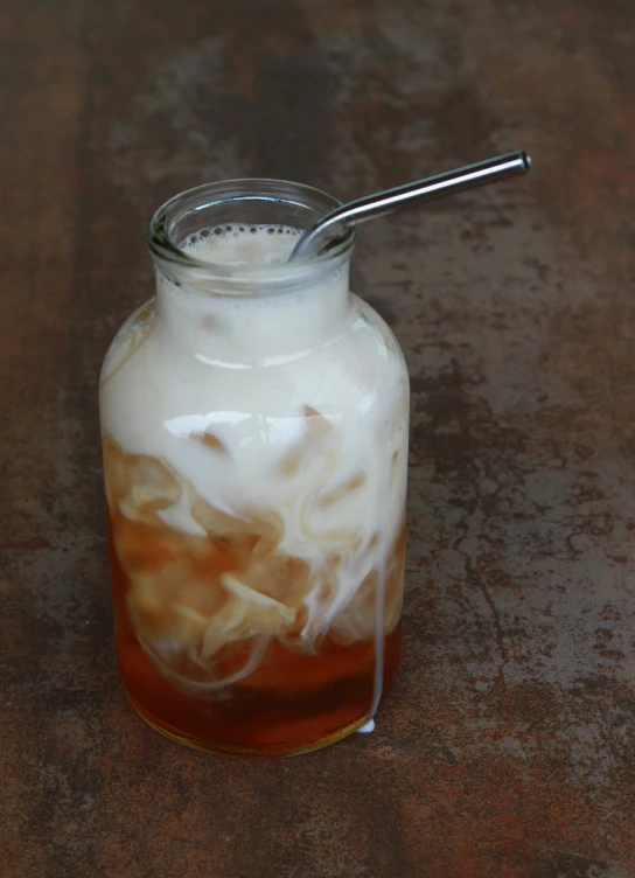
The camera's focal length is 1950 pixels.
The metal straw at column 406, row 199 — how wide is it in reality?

0.5 centimetres

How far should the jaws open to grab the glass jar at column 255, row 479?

7.8 centimetres

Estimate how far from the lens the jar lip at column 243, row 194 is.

52.0 centimetres

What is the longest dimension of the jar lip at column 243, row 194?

5.3 centimetres

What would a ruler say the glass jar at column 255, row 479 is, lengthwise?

15.0 centimetres

